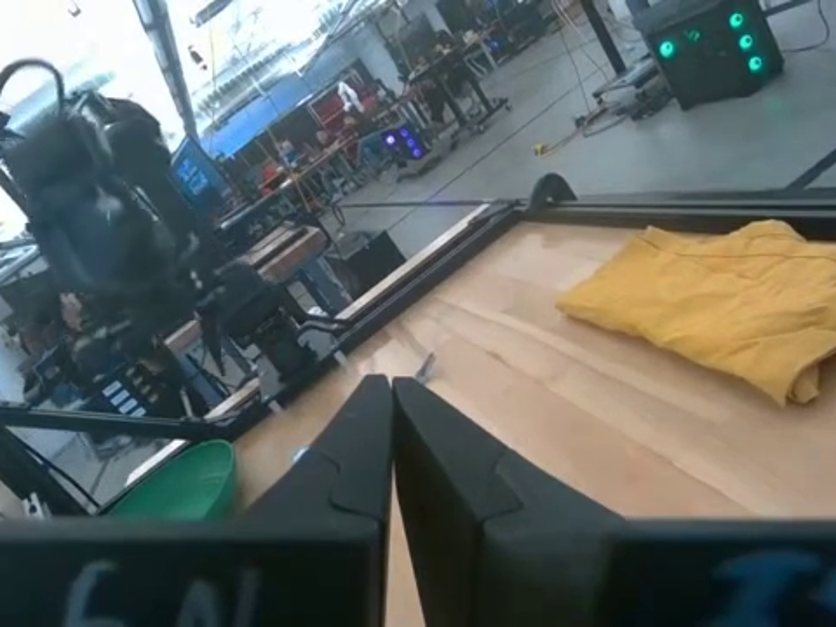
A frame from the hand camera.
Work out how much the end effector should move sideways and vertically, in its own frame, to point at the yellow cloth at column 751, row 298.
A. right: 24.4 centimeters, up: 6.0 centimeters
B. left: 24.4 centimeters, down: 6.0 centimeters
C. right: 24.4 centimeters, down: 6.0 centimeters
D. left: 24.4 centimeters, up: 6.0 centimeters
C
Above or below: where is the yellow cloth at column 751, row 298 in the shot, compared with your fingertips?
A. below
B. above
B
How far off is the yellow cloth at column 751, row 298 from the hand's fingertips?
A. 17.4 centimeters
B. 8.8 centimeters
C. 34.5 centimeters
C
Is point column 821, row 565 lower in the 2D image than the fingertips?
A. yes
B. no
A
